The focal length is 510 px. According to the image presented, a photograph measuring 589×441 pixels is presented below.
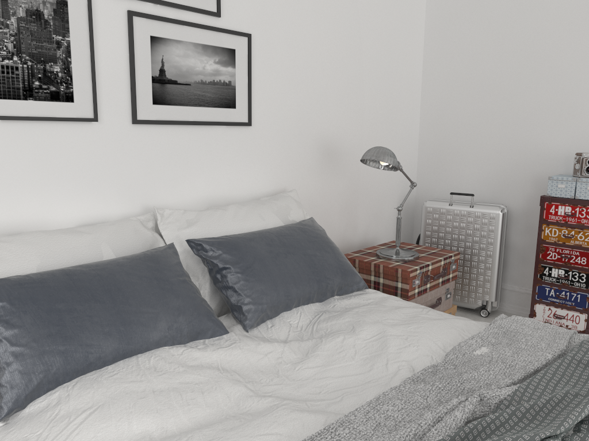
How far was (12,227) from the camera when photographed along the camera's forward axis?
1.99m

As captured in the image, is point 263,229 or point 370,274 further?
point 370,274

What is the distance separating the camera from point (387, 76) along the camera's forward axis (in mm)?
3755

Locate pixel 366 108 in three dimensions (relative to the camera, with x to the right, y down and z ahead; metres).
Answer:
(0.51, -0.79, 3.61)

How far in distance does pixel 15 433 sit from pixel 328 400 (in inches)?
34.7

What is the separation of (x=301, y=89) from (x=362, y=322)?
161 centimetres

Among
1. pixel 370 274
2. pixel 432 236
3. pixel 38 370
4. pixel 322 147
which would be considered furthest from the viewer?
pixel 432 236

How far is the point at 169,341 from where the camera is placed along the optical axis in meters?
1.76

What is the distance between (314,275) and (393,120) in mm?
1971

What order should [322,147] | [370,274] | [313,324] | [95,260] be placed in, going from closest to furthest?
[95,260]
[313,324]
[370,274]
[322,147]

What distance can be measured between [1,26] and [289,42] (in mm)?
1552

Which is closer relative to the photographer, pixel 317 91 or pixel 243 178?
pixel 243 178

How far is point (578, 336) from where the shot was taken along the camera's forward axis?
6.47ft

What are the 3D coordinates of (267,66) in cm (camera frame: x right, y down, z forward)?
(-15, -86, 286)

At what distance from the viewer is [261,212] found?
259 cm

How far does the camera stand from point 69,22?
204 cm

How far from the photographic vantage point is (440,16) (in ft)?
13.0

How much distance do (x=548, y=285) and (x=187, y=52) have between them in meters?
2.69

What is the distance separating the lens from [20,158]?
6.49 ft

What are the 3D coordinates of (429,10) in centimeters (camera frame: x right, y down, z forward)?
(106, -165, 400)

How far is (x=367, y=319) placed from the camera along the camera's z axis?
2094mm

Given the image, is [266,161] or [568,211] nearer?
[266,161]

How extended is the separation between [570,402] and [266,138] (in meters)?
2.00
